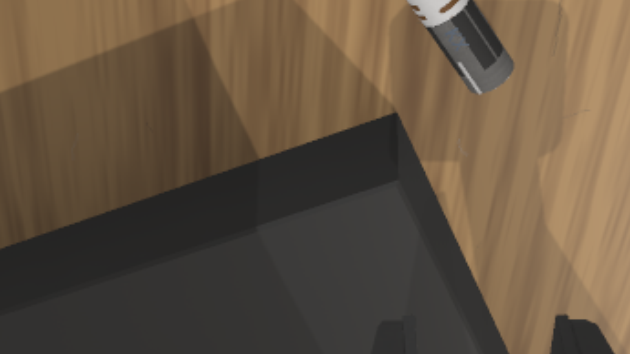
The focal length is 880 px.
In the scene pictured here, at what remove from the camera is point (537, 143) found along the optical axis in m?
0.19

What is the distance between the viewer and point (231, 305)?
0.607ft

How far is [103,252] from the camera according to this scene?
0.19 metres

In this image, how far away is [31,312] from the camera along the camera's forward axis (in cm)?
19.0

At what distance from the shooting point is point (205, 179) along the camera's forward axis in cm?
19.8

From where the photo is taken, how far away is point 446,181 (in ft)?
0.64

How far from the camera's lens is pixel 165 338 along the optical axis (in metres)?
0.19

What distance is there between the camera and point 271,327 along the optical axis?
0.19m

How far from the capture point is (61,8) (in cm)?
17.7
